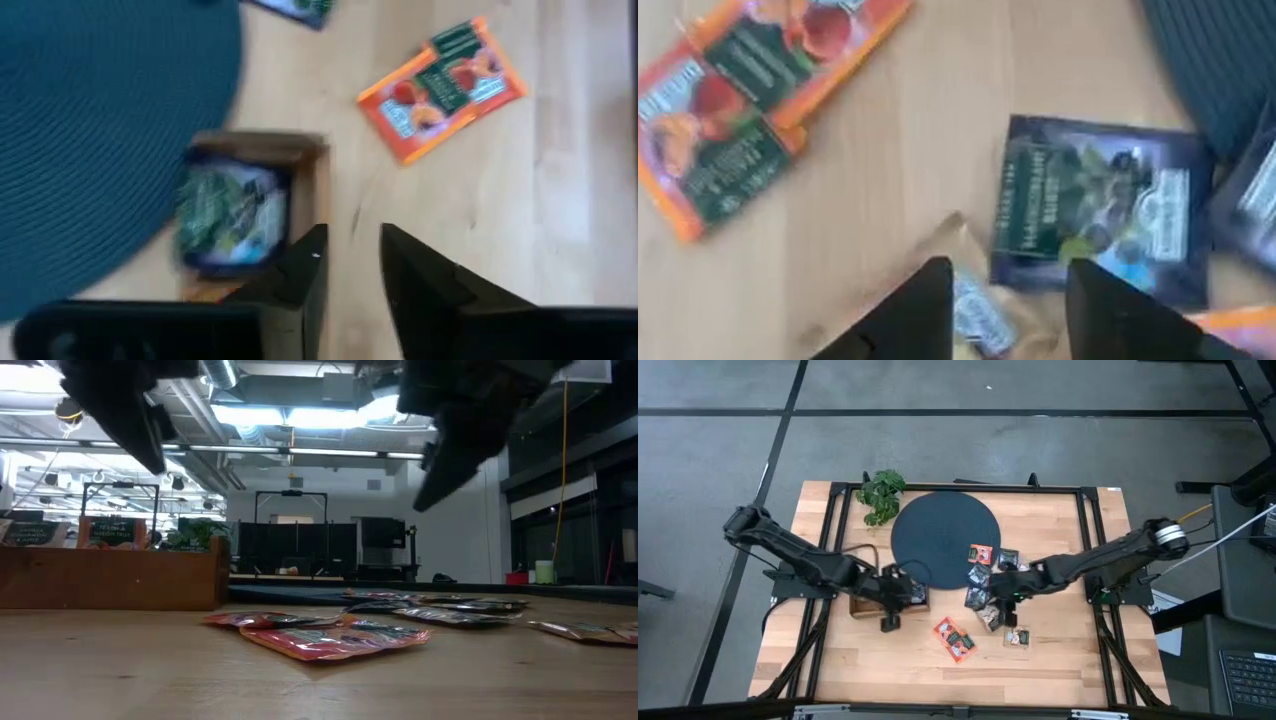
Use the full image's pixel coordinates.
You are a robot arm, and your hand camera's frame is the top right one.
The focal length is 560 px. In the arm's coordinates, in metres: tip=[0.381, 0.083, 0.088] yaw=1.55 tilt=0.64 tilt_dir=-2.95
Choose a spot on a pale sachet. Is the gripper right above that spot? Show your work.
Pale sachet: pixel (970, 307)
Going straight down, the gripper lands at: (1030, 323)
Gap right in the image ≈ -0.021 m
Gap up in the image ≈ 0.006 m
Image right, in the arm's axes = (cos(yaw), sin(yaw)) = (cos(1.55), sin(1.55)) = (0.021, 1.000)
Image up, in the arm's axes = (-sin(yaw), cos(yaw)) = (-1.000, 0.021)
Move = gap right × image right + gap up × image up = -0.021 × (0.021, 1.000) + 0.006 × (-1.000, 0.021) = (-0.006, -0.021) m
New position = tip + move = (0.381, 0.083) + (-0.006, -0.021) = (0.375, 0.062) m
Distance to move = √((-0.006)² + (-0.021)²) = 0.022 m
Lined up (within 0.02 m)? 0.022 ≥ 0.02, so no
